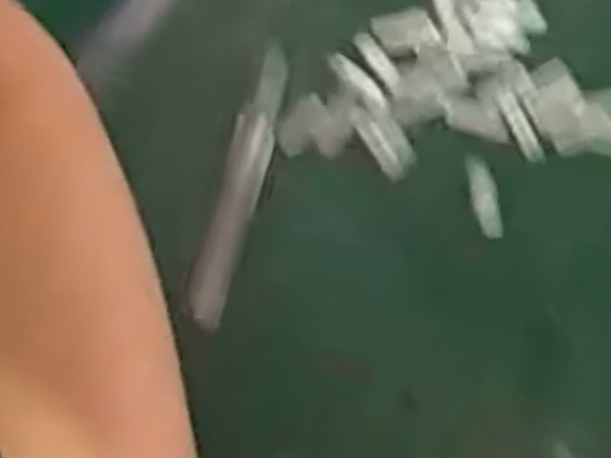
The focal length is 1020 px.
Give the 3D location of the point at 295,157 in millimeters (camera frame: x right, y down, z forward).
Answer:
(-4, -30, 423)

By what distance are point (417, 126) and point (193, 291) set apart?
0.380 feet

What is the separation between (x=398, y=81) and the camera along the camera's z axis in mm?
437

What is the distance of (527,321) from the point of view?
39.2cm

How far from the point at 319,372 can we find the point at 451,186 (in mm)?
94

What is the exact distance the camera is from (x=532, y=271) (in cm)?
39.9

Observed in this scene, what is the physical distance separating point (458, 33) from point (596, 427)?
0.588 ft

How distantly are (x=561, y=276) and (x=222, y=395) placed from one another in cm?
13.9

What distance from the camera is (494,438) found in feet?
1.237

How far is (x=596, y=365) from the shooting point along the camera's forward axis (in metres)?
0.379

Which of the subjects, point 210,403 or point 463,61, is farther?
point 463,61

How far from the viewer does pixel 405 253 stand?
1.342 ft

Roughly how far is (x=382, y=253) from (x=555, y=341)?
0.076 meters

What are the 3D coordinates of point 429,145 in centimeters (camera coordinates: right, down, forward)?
(5.2, -3.5, 42.5)

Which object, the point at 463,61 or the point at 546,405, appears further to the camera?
the point at 463,61

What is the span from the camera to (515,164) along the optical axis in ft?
1.372

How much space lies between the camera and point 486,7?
0.442 meters

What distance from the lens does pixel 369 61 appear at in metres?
0.439

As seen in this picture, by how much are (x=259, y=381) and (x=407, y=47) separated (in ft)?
0.520

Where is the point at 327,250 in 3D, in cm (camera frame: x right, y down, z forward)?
(0.9, 0.9, 41.2)
